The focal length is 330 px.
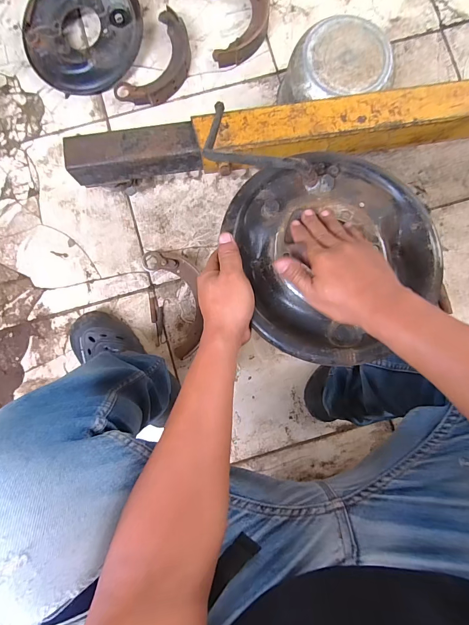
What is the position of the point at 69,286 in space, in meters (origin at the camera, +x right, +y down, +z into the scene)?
(-0.356, -0.056, 0.707)

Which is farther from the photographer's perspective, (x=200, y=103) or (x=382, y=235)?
(x=200, y=103)

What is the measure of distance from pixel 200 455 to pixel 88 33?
0.939 m

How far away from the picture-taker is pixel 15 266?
71.6 cm

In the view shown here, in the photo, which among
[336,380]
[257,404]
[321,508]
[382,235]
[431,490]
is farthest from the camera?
[257,404]

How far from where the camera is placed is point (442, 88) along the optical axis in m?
0.563

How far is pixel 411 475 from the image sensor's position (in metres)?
0.321

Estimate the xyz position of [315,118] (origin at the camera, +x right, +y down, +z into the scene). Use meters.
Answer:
(0.139, -0.333, 0.562)

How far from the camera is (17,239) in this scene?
0.719 meters

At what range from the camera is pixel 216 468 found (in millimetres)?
279

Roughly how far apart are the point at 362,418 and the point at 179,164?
0.559m

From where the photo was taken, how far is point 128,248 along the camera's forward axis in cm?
71.5

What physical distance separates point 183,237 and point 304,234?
1.266ft

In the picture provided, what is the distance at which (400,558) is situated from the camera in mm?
301

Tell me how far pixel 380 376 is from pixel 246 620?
1.153 ft

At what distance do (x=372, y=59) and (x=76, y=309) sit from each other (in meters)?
0.765

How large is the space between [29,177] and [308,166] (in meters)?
0.659

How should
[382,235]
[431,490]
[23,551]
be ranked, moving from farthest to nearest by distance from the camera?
[382,235], [431,490], [23,551]

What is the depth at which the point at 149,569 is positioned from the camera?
222mm

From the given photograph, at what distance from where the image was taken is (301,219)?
0.400 m

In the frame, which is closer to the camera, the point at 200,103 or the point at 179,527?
the point at 179,527

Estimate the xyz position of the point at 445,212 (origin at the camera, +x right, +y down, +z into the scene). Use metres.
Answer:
(0.471, -0.223, 0.725)

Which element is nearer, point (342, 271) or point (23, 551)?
point (23, 551)
